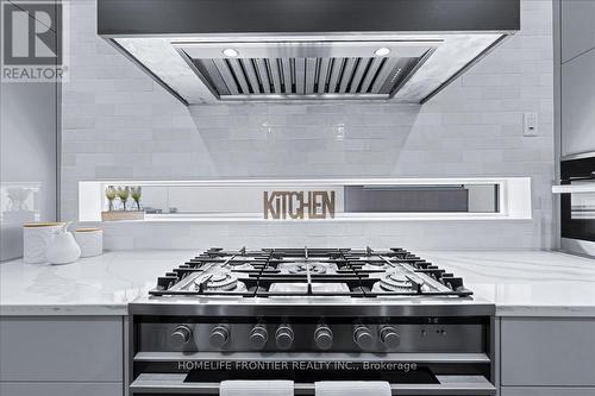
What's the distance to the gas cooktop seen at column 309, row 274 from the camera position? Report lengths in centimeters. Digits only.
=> 147.9
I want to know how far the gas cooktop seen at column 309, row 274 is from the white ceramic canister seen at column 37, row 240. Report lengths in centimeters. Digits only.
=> 98.6
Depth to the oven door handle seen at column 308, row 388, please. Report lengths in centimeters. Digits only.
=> 125.3
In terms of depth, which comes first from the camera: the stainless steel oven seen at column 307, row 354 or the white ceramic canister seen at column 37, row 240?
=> stainless steel oven
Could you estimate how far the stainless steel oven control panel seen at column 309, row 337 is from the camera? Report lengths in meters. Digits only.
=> 1.306
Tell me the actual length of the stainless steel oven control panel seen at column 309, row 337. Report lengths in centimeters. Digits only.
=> 84.0
